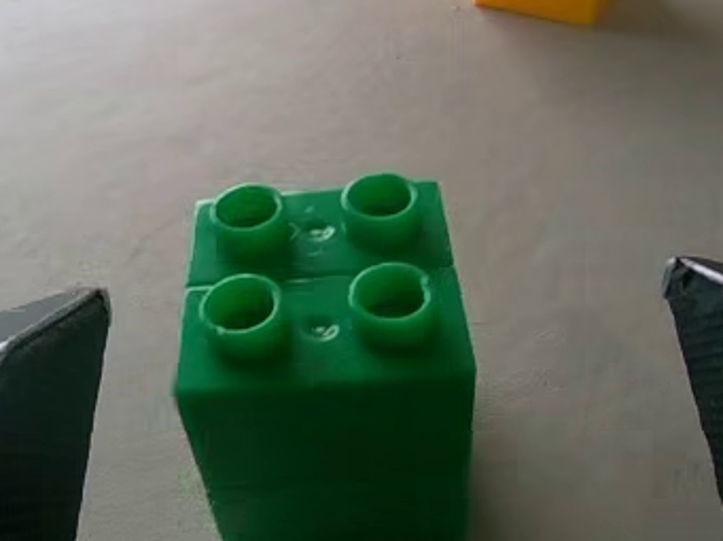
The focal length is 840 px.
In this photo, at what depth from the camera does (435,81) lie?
0.19 metres

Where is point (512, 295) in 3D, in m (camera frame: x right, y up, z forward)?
(0.025, -0.004, 0.142)

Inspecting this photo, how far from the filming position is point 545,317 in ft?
0.45

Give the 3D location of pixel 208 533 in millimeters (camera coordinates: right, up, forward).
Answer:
(-21, -36, 115)

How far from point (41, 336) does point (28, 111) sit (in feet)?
0.42

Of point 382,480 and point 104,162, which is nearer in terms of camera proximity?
point 382,480

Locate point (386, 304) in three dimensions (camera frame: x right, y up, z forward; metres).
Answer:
(0.003, -0.004, 0.096)

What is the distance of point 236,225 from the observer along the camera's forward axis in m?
0.10

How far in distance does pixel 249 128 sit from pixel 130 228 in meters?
0.04

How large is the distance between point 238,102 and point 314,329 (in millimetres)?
104

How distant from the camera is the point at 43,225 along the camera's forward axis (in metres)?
0.16

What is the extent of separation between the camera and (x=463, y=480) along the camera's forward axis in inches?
4.00

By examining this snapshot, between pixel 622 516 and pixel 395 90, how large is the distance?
108mm

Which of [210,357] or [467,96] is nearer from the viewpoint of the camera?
[210,357]

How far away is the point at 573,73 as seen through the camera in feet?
0.63

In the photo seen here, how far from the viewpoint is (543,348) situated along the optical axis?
0.438ft

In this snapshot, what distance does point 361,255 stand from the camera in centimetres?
10.2

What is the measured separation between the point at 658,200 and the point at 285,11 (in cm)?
10.7

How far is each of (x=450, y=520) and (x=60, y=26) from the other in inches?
6.67

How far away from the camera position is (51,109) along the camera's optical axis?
18.9 cm

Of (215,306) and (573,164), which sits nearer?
(215,306)
